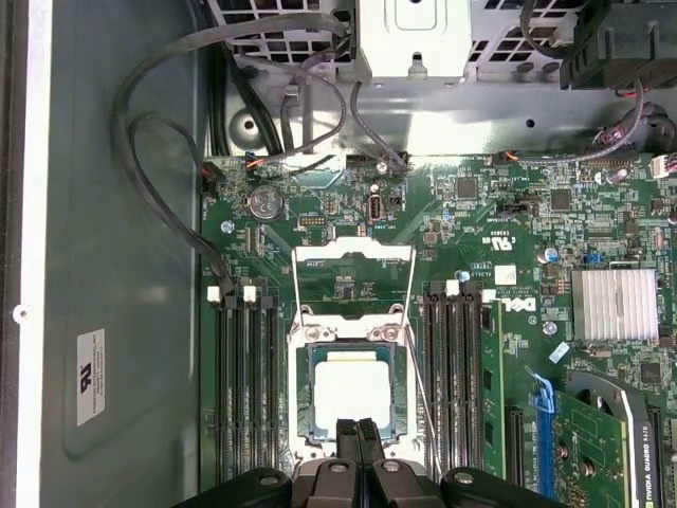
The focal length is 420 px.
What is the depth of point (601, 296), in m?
0.242
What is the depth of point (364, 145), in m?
0.269
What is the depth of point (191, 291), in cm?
24.3
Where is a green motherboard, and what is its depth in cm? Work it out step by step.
Pixel: (536, 301)
Edge pixels: (437, 157), (437, 476)
Size in pixels = 476 - 157 = 319 px
True size ~ 19.1 cm
Distance = focal length * true size / size in pixels = 420 * 19.1 / 319 = 25.1 cm
